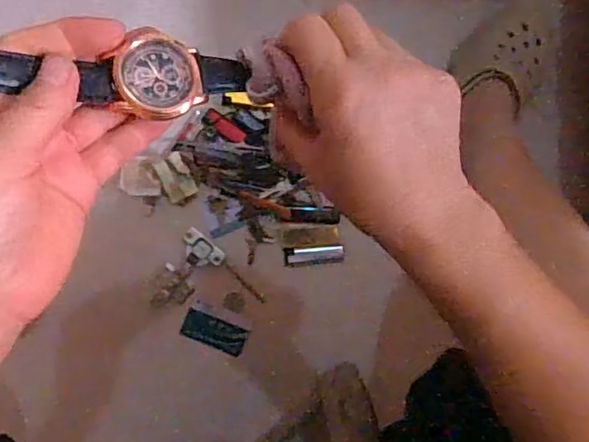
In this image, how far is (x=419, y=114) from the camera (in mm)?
253

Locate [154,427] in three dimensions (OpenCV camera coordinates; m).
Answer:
(-0.181, 0.266, 0.704)

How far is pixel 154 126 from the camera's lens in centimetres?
27.0

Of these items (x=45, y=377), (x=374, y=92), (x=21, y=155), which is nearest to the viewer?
(x=21, y=155)

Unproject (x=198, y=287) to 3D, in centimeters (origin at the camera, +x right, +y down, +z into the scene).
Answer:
(-12.6, 8.8, 72.2)

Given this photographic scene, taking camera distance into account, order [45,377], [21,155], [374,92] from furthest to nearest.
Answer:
1. [45,377]
2. [374,92]
3. [21,155]

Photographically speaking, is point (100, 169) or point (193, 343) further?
point (193, 343)

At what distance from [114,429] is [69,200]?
53.8 centimetres

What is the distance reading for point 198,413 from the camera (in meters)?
0.711

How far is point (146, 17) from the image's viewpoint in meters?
0.750

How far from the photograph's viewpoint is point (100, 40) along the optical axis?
0.812 feet

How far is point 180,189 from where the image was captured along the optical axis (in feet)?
2.298

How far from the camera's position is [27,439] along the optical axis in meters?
0.664

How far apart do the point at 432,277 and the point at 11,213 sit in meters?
0.189

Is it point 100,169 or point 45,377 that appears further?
point 45,377

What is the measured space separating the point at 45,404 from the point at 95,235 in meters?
0.217

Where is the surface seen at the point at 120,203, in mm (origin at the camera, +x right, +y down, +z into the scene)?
(-225, -23, 705)

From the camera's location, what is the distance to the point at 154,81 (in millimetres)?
257

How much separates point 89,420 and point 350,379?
1.098 ft

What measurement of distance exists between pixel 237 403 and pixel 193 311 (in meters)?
0.133

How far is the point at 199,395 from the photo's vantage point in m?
0.715

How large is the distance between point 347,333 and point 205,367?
19.2cm
